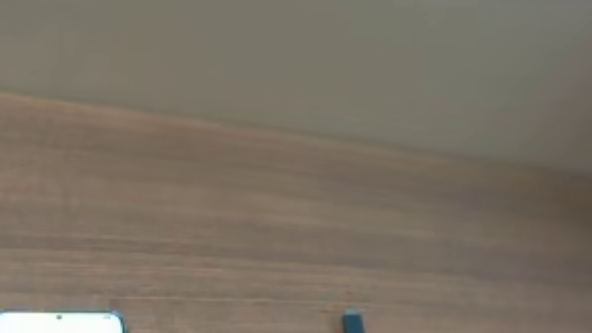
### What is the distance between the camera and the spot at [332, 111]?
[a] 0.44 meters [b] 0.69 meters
[b] 0.69 meters

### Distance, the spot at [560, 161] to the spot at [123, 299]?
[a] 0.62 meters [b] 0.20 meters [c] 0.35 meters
[a] 0.62 meters

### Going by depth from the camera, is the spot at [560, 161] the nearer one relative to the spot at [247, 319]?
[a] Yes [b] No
[b] No

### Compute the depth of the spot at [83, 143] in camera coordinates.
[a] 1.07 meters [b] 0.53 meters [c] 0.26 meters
[b] 0.53 meters

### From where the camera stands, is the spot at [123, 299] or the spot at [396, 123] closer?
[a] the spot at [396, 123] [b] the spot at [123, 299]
[b] the spot at [123, 299]

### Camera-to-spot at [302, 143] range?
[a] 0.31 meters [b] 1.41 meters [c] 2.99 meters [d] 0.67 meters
[d] 0.67 meters

